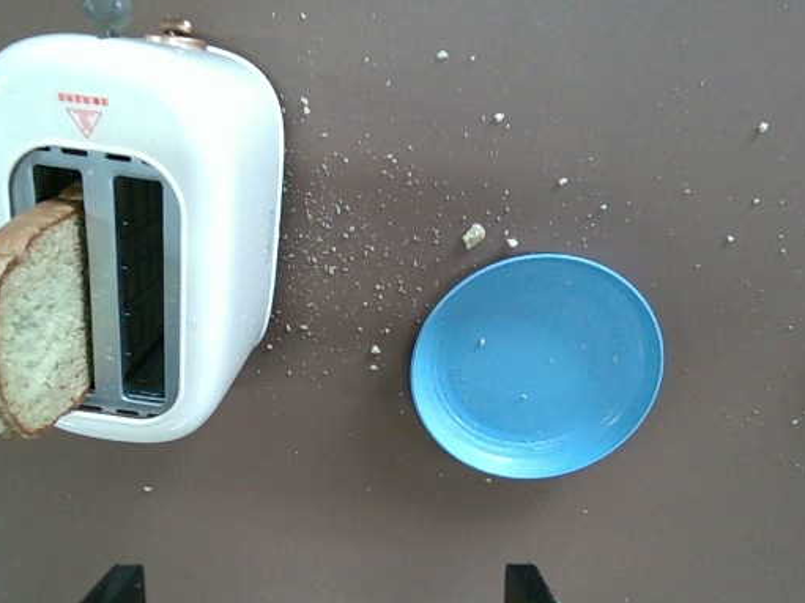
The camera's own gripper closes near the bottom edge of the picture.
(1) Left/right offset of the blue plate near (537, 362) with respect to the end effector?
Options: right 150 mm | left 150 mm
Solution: right 150 mm
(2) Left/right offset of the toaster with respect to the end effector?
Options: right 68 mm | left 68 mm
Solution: left 68 mm
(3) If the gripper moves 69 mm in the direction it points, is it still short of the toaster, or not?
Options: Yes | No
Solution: Yes
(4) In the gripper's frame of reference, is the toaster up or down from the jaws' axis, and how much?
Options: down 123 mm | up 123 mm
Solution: up 123 mm
